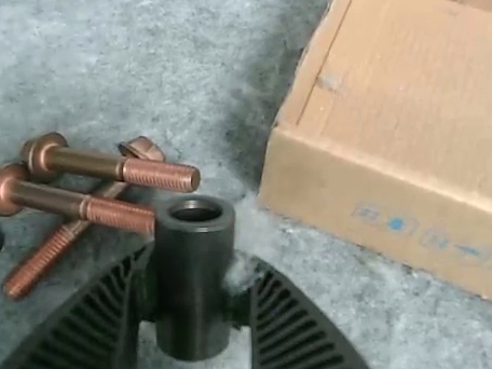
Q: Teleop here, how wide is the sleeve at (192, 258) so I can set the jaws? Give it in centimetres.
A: 2 centimetres.
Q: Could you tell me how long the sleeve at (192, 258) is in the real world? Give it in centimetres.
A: 4 centimetres.
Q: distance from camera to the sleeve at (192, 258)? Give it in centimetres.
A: 11 centimetres.
